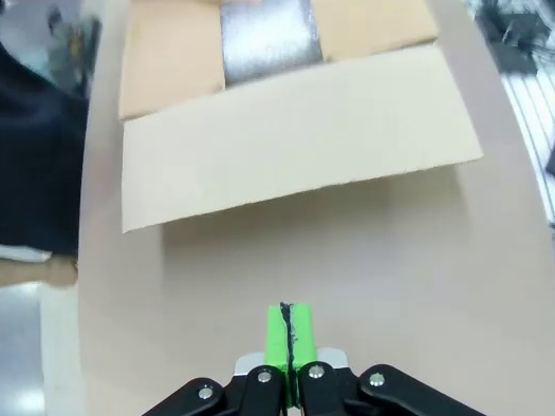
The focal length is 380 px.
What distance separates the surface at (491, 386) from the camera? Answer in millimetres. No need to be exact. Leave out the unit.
324

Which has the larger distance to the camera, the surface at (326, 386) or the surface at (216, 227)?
surface at (216, 227)

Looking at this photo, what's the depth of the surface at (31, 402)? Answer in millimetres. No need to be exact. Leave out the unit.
1363

